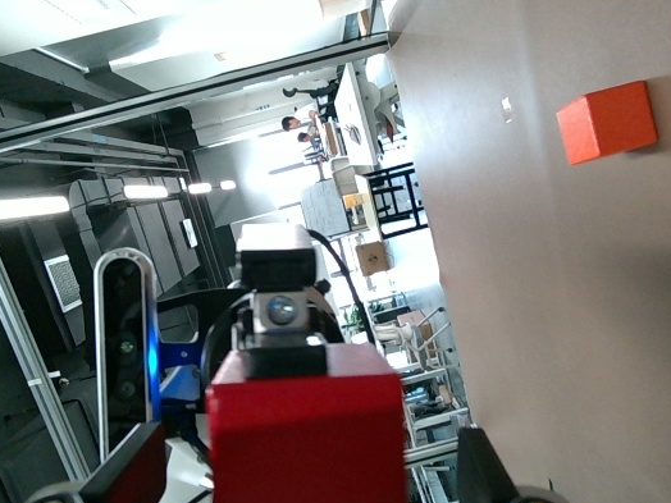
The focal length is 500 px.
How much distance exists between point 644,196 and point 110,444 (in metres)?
0.42

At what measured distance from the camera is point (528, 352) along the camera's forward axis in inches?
30.08

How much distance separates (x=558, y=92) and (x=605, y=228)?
0.465 feet

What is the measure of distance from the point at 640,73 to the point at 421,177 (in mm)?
883

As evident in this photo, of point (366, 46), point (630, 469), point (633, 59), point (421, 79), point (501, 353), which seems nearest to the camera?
point (633, 59)

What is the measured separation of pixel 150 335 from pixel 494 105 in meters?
0.55

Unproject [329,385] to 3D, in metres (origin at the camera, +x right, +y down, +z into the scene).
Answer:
(-0.001, 0.036, 0.132)

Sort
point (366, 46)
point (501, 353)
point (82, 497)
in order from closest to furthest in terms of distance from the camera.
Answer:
point (82, 497) < point (501, 353) < point (366, 46)

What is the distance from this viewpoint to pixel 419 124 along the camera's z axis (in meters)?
1.12

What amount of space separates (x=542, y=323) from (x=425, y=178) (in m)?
0.59

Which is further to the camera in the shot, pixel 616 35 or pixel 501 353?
pixel 501 353

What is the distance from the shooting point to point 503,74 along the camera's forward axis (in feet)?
1.98

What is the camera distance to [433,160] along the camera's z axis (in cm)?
107.5

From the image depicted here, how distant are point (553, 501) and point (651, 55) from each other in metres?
0.35

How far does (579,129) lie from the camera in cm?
38.1

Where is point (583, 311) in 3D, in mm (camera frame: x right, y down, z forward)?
(278, 68, 546)

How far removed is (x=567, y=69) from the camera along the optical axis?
45.8cm

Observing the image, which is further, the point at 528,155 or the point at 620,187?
the point at 528,155

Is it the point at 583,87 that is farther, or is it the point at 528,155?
the point at 528,155

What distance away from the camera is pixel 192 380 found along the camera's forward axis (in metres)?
0.29

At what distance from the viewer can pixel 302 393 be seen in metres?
0.13

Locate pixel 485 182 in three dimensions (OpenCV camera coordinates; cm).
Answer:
(23.4, -10.8, 76.6)

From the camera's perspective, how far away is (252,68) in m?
1.18
